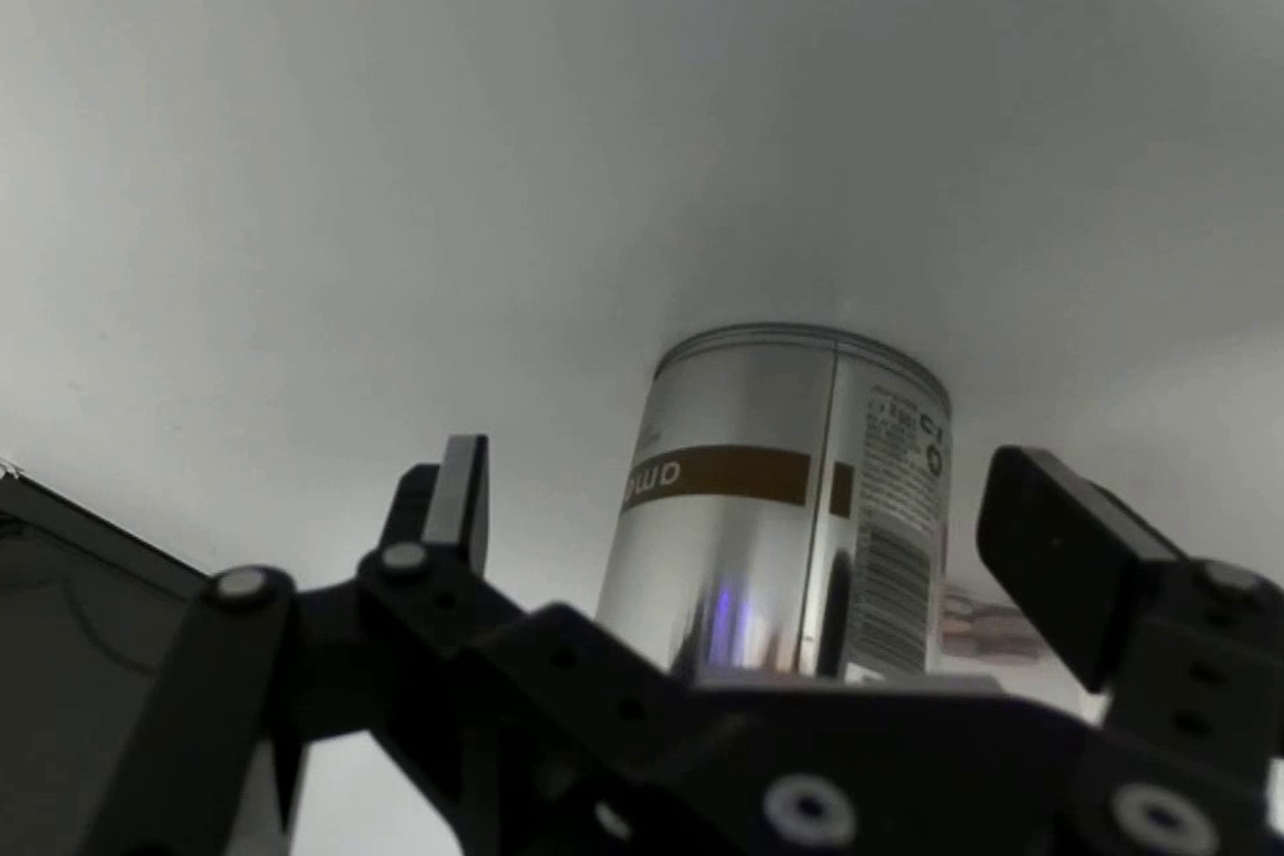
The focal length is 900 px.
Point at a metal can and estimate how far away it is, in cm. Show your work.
Pixel: (781, 530)
Edges: (624, 493), (946, 523)
Size in the image = √((946 - 624)² + (523 - 493)²) = 323 px
Physical size ≈ 6.8 cm
Distance from the camera = focal length · physical size / size in the image = 900 · 6.8 / 323 = 18.9 cm
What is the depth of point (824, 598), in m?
0.17
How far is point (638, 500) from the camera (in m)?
0.20
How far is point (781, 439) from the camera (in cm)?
18.5
